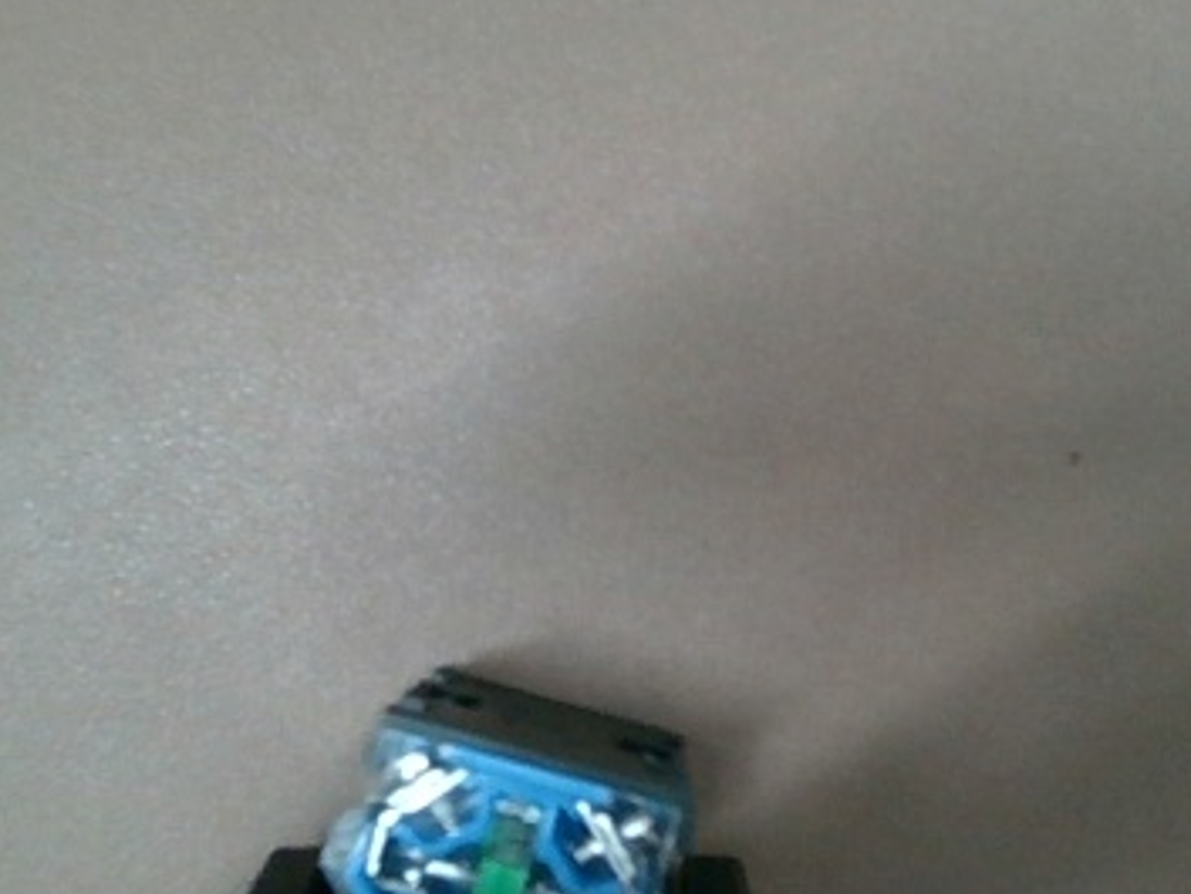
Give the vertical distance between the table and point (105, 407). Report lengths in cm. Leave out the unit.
0
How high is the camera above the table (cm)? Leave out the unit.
16
